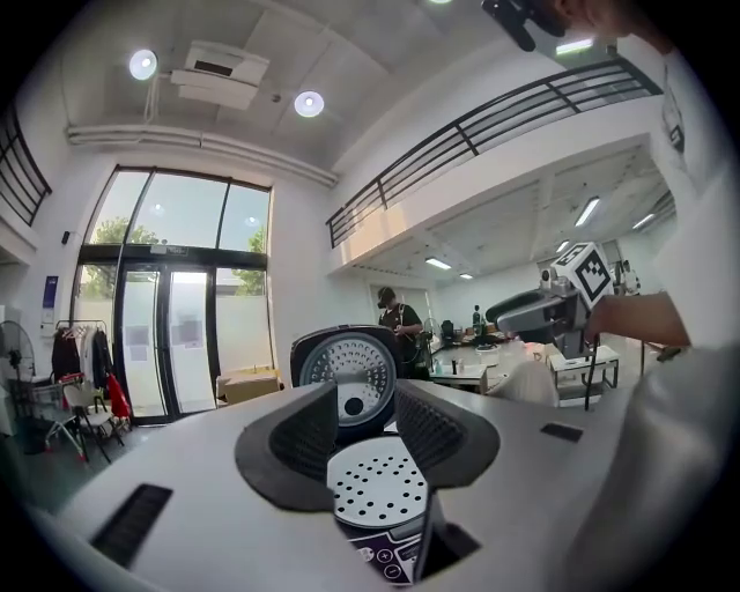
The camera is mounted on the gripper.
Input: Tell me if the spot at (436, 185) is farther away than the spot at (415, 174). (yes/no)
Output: No
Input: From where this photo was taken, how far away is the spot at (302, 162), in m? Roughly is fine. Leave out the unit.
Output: 3.2
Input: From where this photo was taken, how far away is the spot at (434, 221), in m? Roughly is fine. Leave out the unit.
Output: 2.1
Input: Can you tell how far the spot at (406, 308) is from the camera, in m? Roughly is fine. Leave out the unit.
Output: 2.0
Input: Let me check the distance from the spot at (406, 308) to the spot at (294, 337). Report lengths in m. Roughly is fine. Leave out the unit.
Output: 2.0
